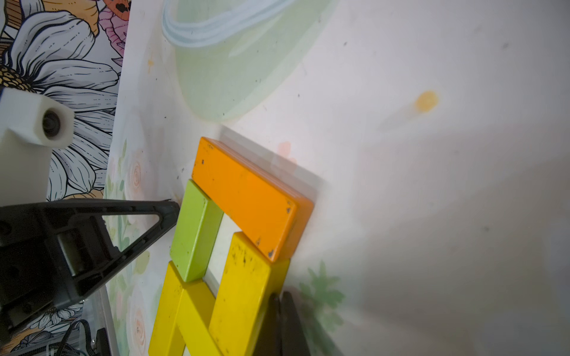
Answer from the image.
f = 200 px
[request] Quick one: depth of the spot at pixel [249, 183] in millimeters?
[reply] 99
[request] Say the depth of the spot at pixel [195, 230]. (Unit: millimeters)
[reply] 129
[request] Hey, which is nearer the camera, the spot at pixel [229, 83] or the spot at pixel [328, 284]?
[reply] spot at pixel [328, 284]
